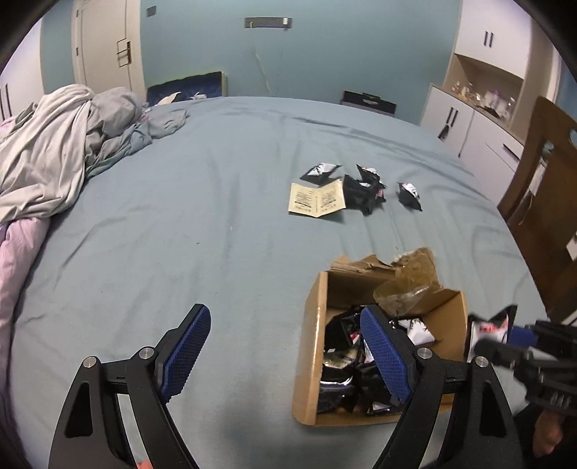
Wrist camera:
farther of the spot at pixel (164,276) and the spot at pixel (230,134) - The spot at pixel (230,134)
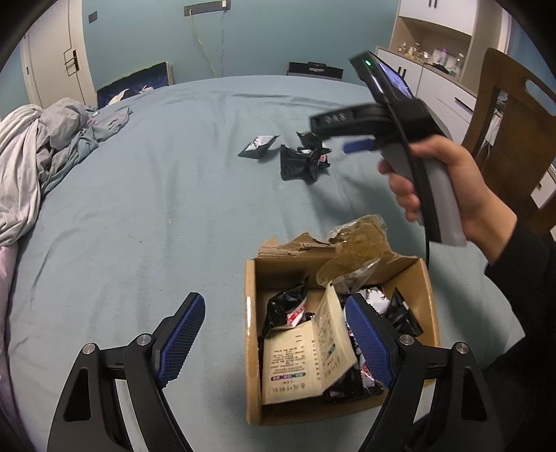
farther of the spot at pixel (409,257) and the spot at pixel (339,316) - The spot at pixel (409,257)
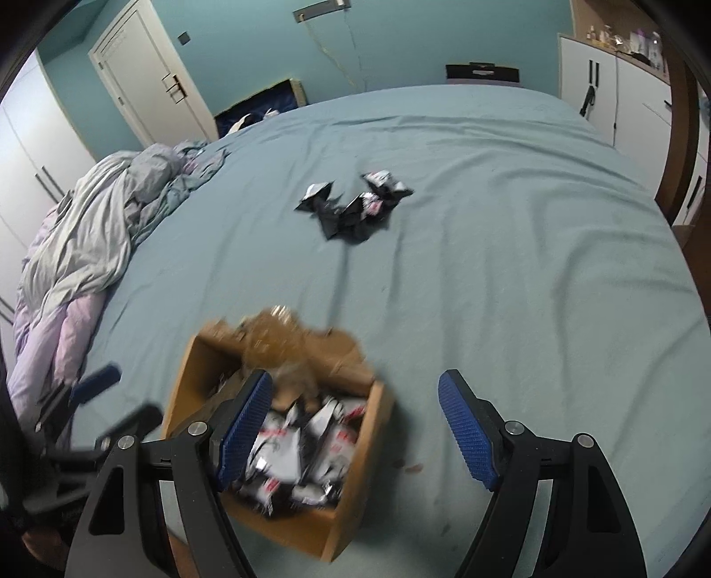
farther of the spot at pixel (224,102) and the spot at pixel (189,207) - The spot at pixel (224,102)
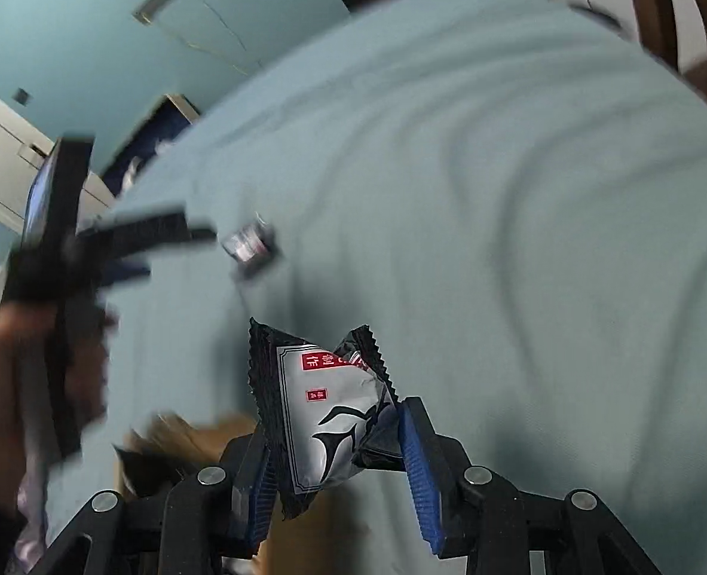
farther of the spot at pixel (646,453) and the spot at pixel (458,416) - The spot at pixel (458,416)
